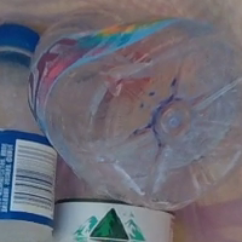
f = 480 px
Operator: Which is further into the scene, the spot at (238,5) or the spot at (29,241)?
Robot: The spot at (29,241).
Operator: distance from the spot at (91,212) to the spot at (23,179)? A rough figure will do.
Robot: Roughly 0.03m.
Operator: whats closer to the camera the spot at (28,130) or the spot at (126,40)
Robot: The spot at (126,40).
